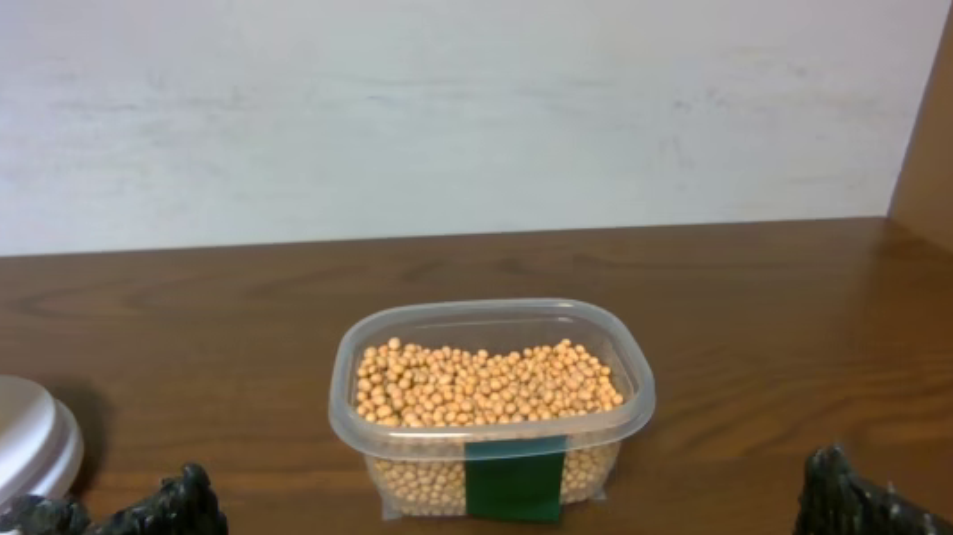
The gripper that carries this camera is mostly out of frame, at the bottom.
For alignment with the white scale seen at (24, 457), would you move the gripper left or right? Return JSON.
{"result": "left"}
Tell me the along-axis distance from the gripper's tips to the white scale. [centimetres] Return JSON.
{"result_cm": 15.8}
